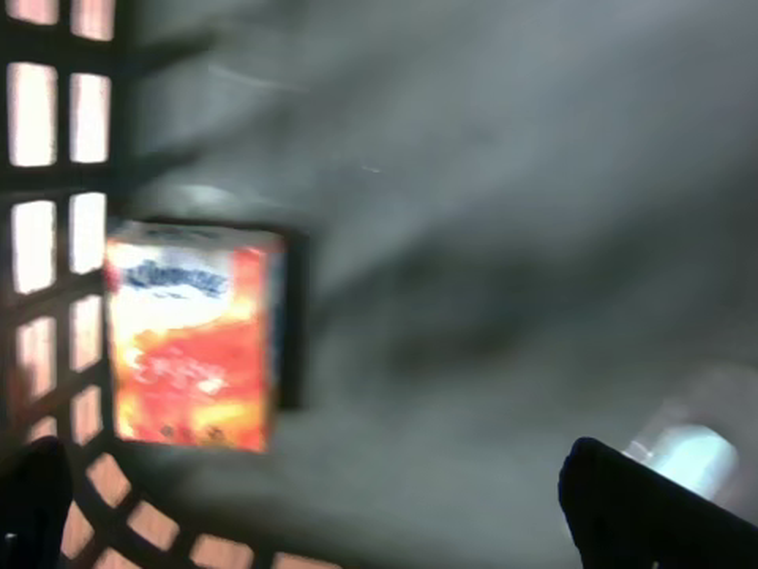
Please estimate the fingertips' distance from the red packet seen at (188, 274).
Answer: 8.0 cm.
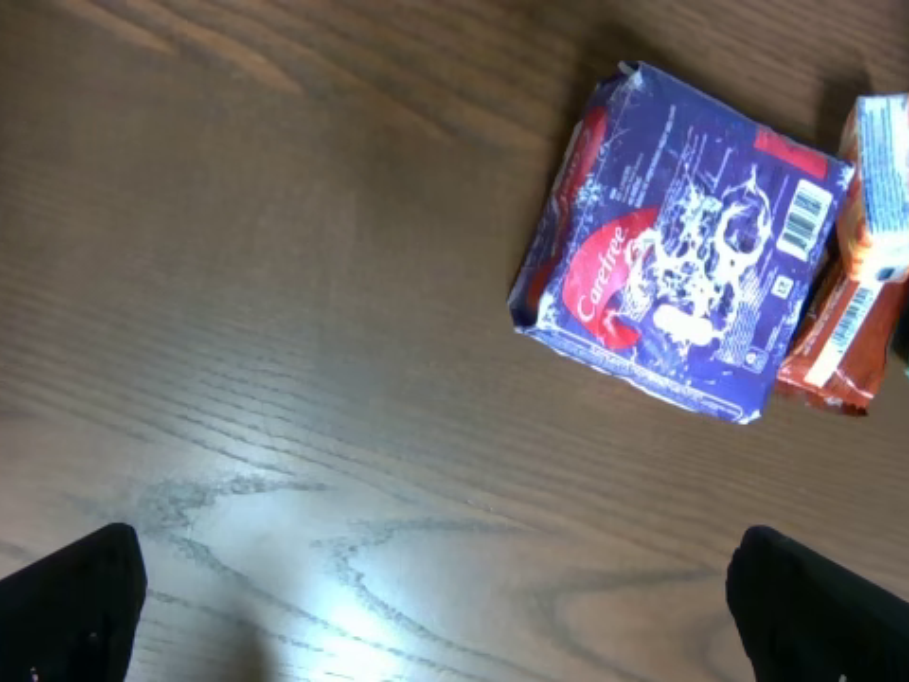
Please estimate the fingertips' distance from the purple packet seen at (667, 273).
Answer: 19.9 cm.
